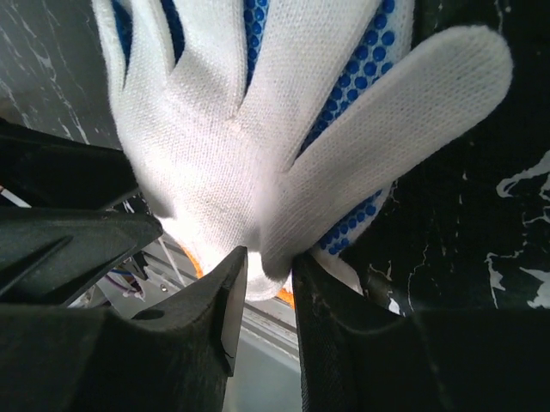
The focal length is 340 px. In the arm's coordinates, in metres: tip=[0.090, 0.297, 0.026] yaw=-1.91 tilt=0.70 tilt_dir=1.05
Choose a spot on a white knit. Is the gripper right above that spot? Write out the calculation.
White knit: at (210, 148)
Where the gripper would land: (270, 253)
Gap right in the image ≈ -0.023 m
Gap up in the image ≈ 0.048 m
Image right, in the arm's axes = (cos(yaw), sin(yaw)) = (cos(-1.91), sin(-1.91)) = (-0.333, -0.943)
Image up, in the arm's axes = (-sin(yaw), cos(yaw)) = (0.943, -0.333)
Move = gap right × image right + gap up × image up = -0.023 × (-0.333, -0.943) + 0.048 × (0.943, -0.333) = (0.053, 0.006) m
New position = tip + move = (0.090, 0.297) + (0.053, 0.006) = (0.143, 0.303) m
Length of the move = √(0.053² + 0.006²) = 0.053 m
Lined up (within 0.02 m)? 0.053 ≥ 0.02, so no
